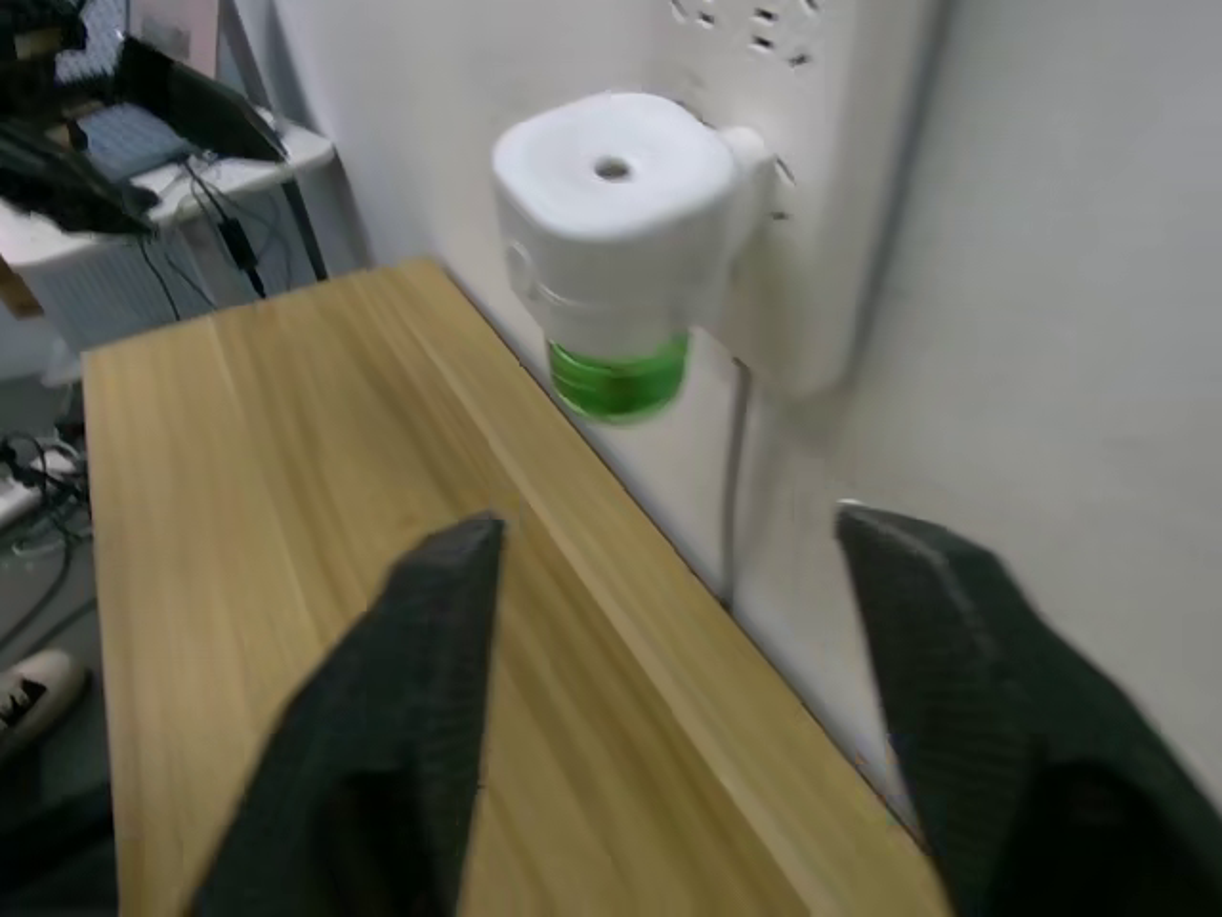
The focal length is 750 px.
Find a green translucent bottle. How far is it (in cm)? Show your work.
Pixel: (604, 390)
Endpoints: (555, 385), (683, 376)
Apparent size = √((683 − 555)² + (385 − 376)²) = 128 px
Real size ≈ 3.8 cm
Distance from the camera = focal length × real size ÷ apparent size = 750 × 3.8 ÷ 128 = 22.3 cm
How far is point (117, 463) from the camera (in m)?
0.48
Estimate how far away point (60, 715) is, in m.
1.01
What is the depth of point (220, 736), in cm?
34.2
